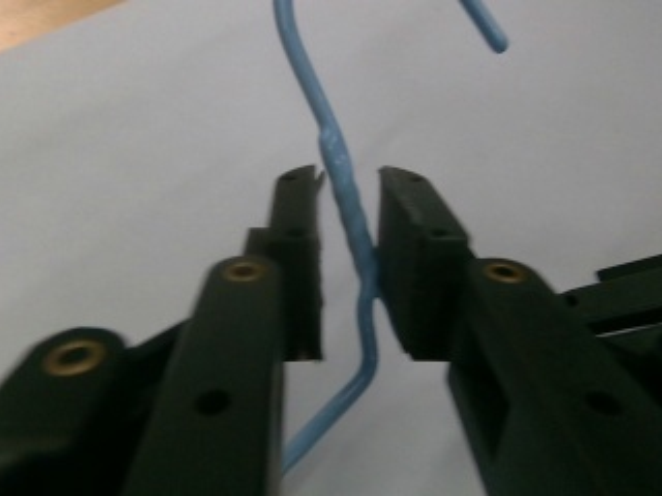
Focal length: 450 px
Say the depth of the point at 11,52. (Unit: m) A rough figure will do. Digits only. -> 0.18
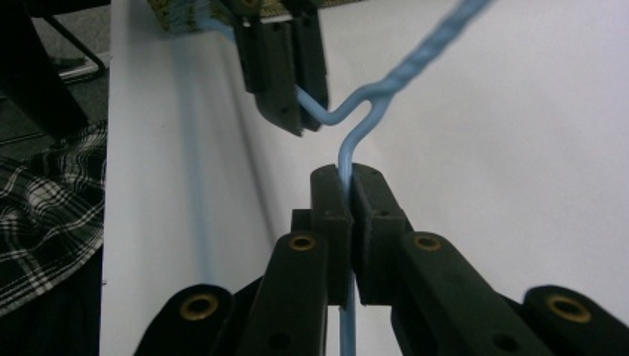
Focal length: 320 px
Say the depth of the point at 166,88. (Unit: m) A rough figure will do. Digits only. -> 0.27
